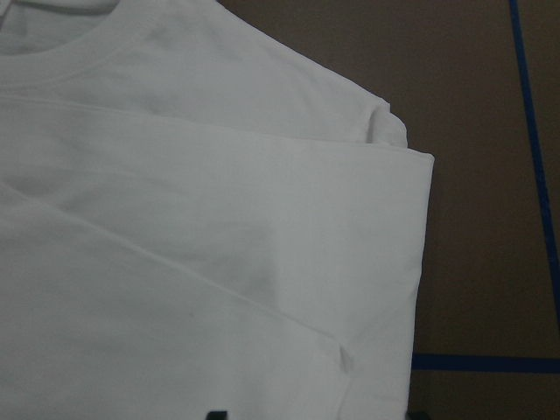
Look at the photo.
> Tell me the distance from the camera to the point at (38, 206). Answer in a sentence.
From the lens, the point at (38, 206) is about 22.4 centimeters away.
> How far is the point at (355, 143) from where the picture was taken? Answer in a sentence.
The range from the camera to the point at (355, 143) is 29.0 centimeters.
> how far is it the point at (38, 206) to the point at (391, 259)
Answer in a sentence.
The estimated distance from the point at (391, 259) to the point at (38, 206) is 21.3 centimeters.
